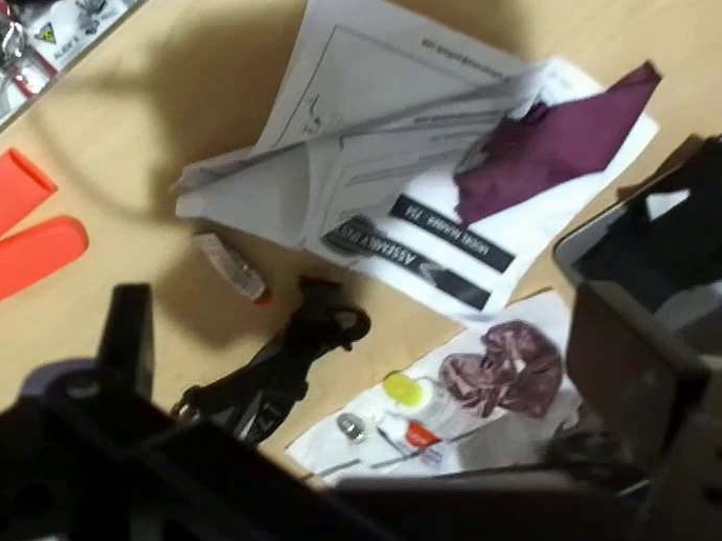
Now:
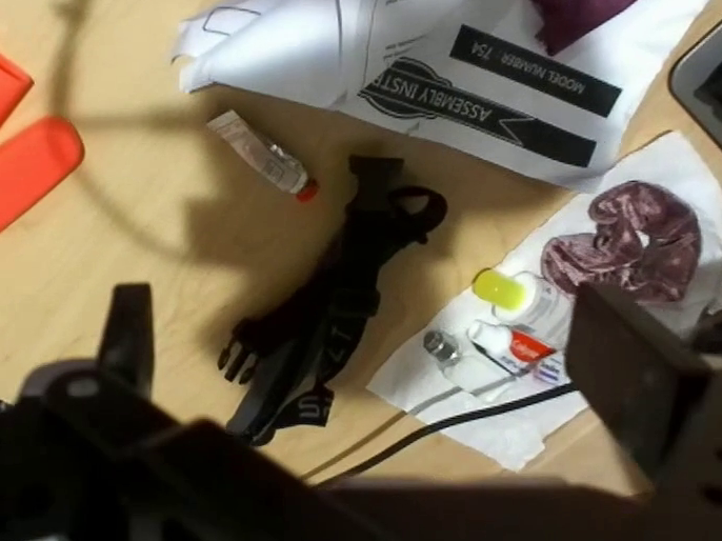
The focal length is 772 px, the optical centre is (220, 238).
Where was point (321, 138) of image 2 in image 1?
[280, 260]
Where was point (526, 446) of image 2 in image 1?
hidden
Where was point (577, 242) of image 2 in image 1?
[469, 361]
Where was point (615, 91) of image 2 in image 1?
[510, 257]
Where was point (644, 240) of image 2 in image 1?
[520, 367]
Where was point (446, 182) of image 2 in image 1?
[373, 306]
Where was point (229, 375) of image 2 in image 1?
hidden
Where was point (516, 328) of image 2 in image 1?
[412, 421]
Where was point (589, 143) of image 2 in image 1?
[486, 292]
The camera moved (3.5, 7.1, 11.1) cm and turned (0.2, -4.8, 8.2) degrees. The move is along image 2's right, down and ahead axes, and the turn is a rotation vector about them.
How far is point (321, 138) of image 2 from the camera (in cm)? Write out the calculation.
Same point in image 1: (280, 260)
Lens distortion: small
With the camera's turn undone = (280, 260) rotated by (-0.2, 4.8, -8.2) degrees = (348, 249)
Parallax in y = 249 - 138 = 111 px
Pixels from centre = 249 - 238 = 11 px
Depth = (focal length × move down - pixels from centre × move ahead) / parallax = (772 × 7.1 - 11 × 11.1) / 111 = (5481.2 - 122.1) / 111 = 5359.1 / 111 = 48.3 cm
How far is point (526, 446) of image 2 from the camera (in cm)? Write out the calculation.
Same point in image 1: hidden, so can't triangulate
Depth by eye ≈ 64.0 cm
